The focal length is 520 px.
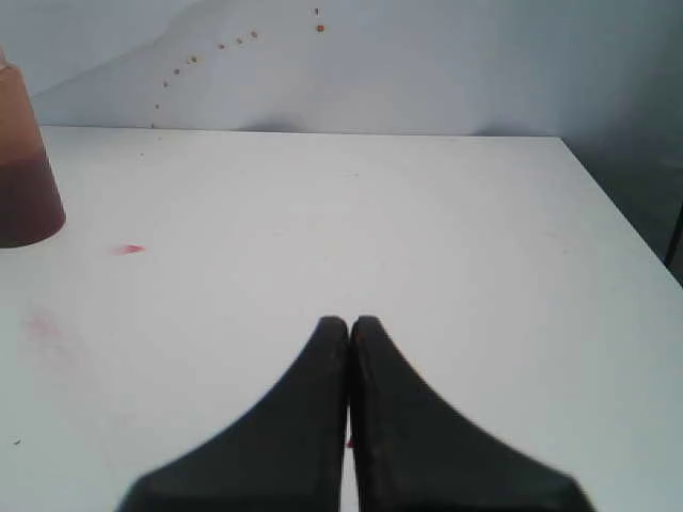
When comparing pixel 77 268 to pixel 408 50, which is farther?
pixel 408 50

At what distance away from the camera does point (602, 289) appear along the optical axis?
17.39 inches

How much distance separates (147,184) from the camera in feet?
1.941

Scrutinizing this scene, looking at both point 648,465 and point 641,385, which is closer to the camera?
point 648,465

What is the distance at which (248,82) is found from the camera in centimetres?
70.1

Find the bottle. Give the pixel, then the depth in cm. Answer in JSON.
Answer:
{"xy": [25, 171], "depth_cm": 42.4}

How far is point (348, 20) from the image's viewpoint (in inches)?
26.04

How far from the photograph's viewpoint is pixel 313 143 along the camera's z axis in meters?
0.705

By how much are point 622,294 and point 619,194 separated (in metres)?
0.414

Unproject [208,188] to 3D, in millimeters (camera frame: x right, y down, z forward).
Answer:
(-147, -52, 587)

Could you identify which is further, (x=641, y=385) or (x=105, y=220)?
(x=105, y=220)

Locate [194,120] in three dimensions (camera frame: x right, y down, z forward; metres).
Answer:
(-0.201, -0.158, 0.728)

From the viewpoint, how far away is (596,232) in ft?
1.707

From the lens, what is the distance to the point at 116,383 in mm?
346

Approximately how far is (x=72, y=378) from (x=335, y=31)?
19.85 inches

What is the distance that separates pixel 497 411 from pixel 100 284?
32.1 centimetres

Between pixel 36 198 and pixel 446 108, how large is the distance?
50.7cm

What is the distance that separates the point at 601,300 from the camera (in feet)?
1.412
